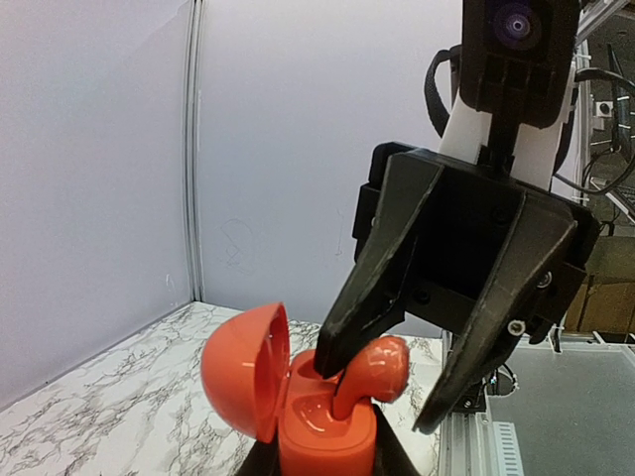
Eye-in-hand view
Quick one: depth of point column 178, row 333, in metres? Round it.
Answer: 0.75 metres
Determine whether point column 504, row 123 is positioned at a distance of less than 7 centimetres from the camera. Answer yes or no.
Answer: no
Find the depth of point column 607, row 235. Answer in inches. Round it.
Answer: 24 inches
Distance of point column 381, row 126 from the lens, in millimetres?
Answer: 736 millimetres
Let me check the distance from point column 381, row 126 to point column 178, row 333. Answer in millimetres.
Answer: 693 millimetres
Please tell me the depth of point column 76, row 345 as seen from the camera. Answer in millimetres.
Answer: 580 millimetres
